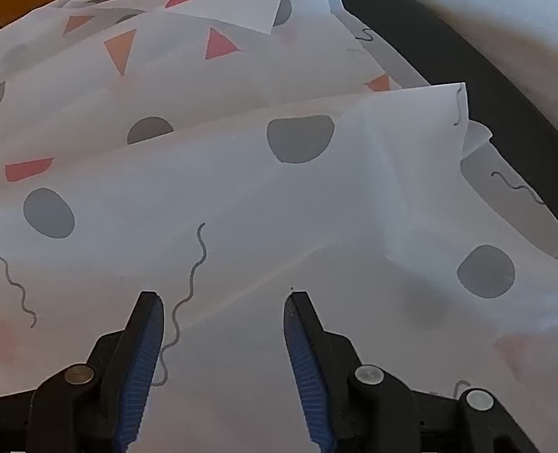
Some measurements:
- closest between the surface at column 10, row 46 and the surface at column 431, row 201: surface at column 431, row 201
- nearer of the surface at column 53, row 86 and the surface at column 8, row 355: surface at column 8, row 355
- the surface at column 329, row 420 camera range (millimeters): 67
